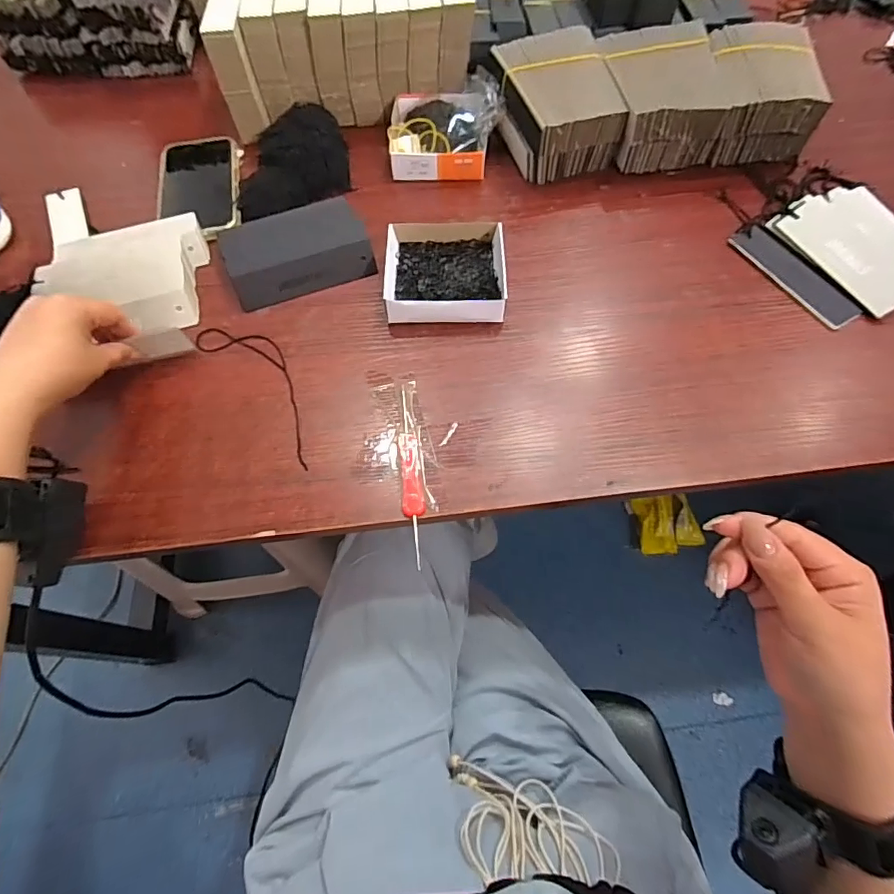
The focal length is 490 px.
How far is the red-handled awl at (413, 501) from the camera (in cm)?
36.0
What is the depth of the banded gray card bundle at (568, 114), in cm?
51.4
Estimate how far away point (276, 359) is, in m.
0.409
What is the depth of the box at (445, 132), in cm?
52.8
